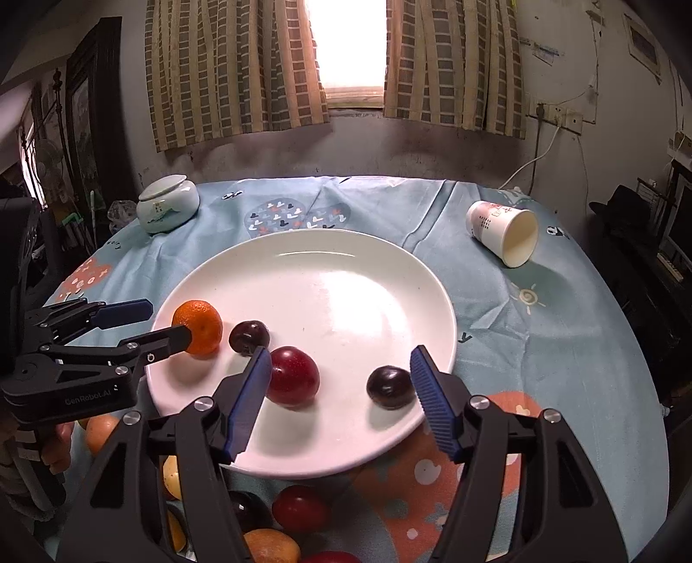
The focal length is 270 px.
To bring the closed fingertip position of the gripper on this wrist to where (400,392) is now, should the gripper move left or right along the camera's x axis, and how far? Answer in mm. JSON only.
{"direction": "right", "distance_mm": 34}

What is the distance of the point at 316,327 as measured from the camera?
8.85 inches

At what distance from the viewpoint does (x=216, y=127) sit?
0.892 metres

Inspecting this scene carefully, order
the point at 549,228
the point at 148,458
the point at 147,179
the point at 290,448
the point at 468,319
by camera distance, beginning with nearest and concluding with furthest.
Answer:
the point at 148,458, the point at 290,448, the point at 468,319, the point at 549,228, the point at 147,179

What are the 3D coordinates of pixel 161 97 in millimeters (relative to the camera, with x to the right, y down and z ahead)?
(-844, -861, 787)

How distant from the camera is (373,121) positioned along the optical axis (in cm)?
81.7

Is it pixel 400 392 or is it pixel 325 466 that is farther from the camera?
pixel 400 392

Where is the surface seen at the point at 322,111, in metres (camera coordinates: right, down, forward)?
(-0.071, -0.601, 0.797)

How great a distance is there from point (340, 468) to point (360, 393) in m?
0.066

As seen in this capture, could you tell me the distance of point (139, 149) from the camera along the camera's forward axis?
103.5 cm

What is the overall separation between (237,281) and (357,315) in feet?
0.444

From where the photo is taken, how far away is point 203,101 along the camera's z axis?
0.822 metres

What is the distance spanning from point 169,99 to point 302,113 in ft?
2.336

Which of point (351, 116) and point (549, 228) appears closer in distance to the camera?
point (549, 228)

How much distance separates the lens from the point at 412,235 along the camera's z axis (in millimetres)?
343

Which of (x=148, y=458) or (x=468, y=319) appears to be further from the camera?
(x=468, y=319)

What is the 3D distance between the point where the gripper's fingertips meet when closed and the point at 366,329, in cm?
9.1

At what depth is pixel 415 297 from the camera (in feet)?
0.749

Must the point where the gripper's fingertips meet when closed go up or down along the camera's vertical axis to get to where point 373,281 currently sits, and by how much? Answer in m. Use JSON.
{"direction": "up", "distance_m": 0.038}

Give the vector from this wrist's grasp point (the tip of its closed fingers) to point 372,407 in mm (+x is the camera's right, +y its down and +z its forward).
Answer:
(18, 46, 32)

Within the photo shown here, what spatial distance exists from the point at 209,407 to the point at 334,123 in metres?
0.999

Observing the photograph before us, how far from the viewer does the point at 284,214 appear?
40.4 centimetres

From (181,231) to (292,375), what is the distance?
15.06 inches

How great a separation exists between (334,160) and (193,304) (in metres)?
0.901

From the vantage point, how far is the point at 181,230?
40.2cm

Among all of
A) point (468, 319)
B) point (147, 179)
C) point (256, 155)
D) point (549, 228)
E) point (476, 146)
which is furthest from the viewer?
point (147, 179)

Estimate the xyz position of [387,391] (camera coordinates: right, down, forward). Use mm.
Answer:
(27, 65, 150)
